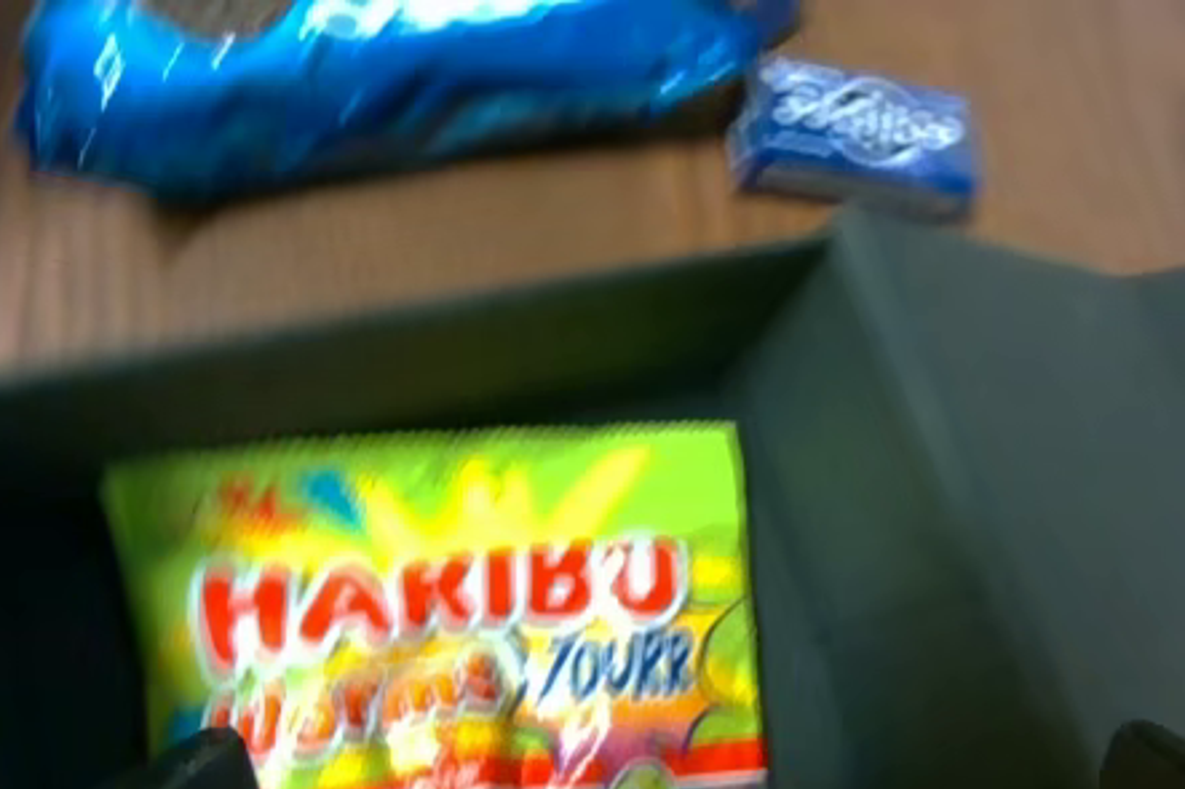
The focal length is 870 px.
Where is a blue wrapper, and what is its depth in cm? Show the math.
Location: (846, 135)
Edge pixels: (738, 119), (974, 155)
Span in pixels = √((974 - 738)² + (155 - 119)²) = 239 px
Real span ≈ 7.8 cm
Distance from the camera = focal length × real span / span in pixels = 870 × 7.8 / 239 = 28.4 cm
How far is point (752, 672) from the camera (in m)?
0.214
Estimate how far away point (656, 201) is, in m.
0.266
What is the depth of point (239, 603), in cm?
18.3
